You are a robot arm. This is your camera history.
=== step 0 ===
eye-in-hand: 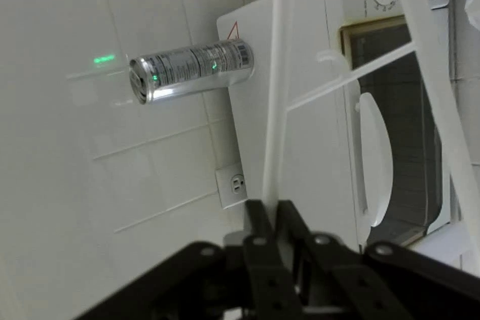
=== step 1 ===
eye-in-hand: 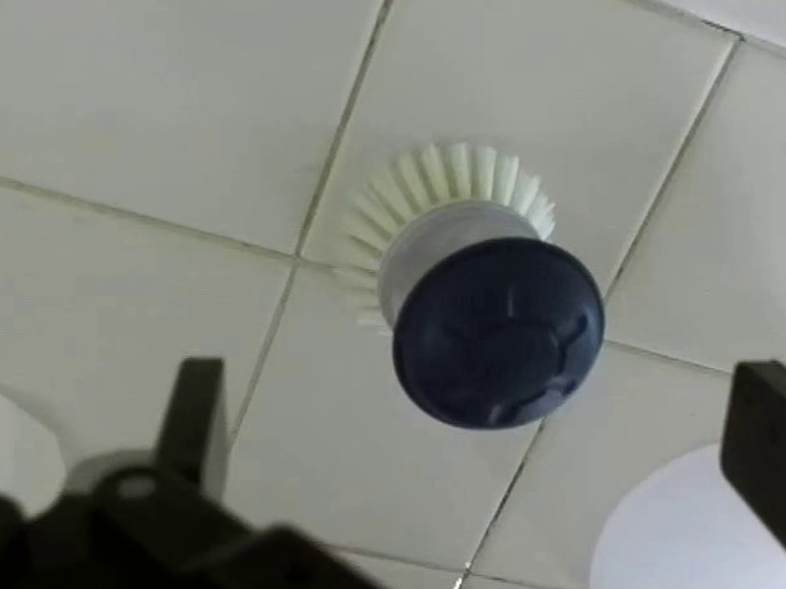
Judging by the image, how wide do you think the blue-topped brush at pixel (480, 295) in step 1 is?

4.7 centimetres

